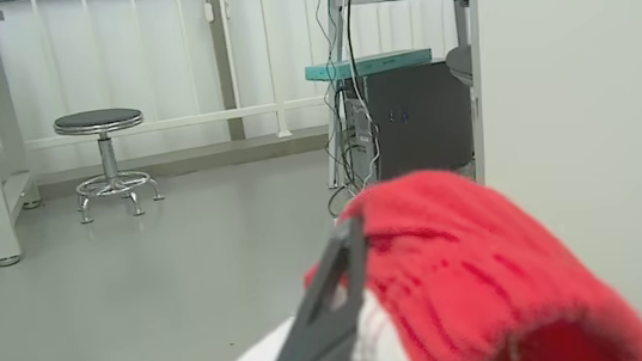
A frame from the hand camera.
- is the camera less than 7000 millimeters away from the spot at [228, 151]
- Yes.
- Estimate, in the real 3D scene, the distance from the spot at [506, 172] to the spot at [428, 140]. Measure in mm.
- 1457 millimeters.
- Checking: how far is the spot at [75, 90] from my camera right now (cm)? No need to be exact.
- 274 centimeters.
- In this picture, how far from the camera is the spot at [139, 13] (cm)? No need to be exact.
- 270 centimeters.
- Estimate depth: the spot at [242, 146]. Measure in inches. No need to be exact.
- 115 inches.
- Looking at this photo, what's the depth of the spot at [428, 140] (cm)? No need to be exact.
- 240 centimeters.
